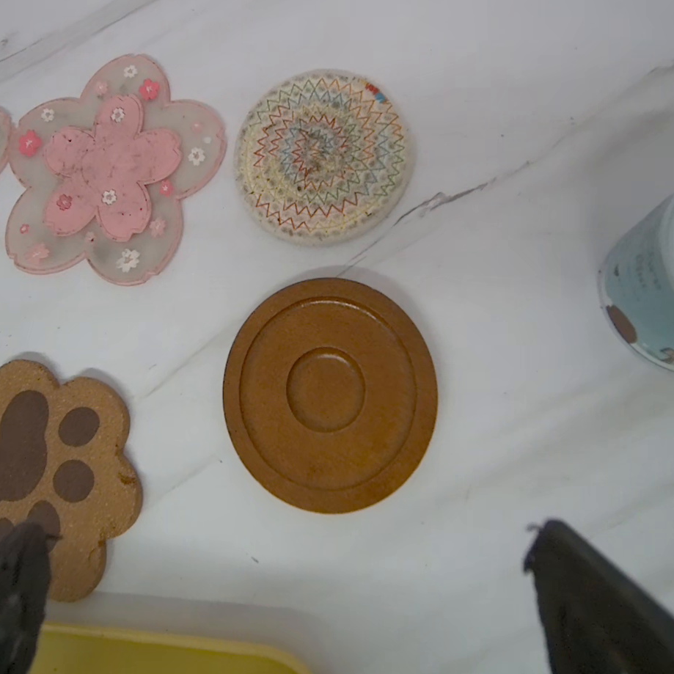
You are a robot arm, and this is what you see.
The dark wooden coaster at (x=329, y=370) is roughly 0.107 m across.
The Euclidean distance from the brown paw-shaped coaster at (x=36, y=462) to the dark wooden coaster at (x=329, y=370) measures 0.170 m.
